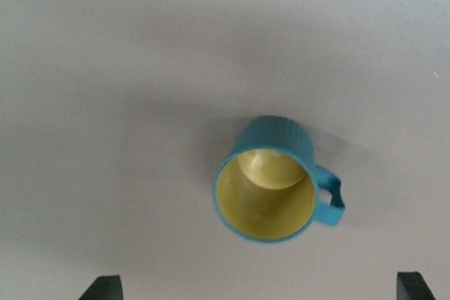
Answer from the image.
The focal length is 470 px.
- Euclidean distance to the cup seen at <268, 183> from fingertips: 279mm
